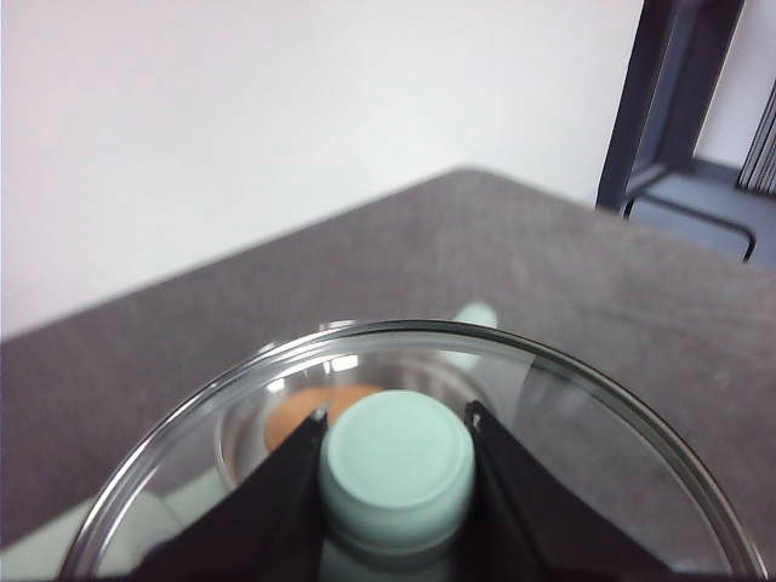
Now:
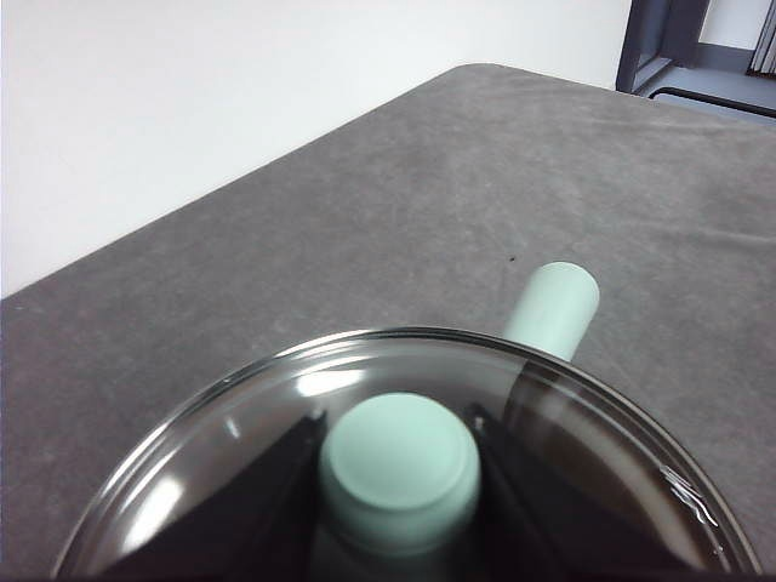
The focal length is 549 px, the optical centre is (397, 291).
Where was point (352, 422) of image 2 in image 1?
moved
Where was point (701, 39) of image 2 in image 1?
[695, 152]
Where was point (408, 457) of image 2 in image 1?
moved
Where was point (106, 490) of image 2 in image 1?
moved
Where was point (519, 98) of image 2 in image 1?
[499, 197]
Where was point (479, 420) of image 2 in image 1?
on the gripper
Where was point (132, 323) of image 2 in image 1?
[201, 325]
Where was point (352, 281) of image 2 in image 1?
[355, 314]
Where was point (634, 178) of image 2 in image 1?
[571, 265]
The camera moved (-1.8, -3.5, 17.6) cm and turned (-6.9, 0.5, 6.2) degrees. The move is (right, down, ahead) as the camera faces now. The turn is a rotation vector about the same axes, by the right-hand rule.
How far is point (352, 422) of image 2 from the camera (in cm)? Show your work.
In image 1: it moved, so can't triangulate
Depth by eye ~ 10.3 cm
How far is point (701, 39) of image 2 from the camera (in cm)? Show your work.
In image 1: (695, 152)
Lens distortion: small
Without the rotation = (695, 152) rotated by (6.9, -0.5, -6.2) degrees = (680, 47)
Disparity in x = 680 - 701 = -21 px
Pixels from centre = 680 - 397 = 283 px
Depth = (focal length * move right - pixels from centre * move ahead) / disparity = (549 * (-1.8) - 283 * 17.6) / (-21) = (-988.2 - 4980.8) / (-21) = -5969 / (-21) = 284.2 cm
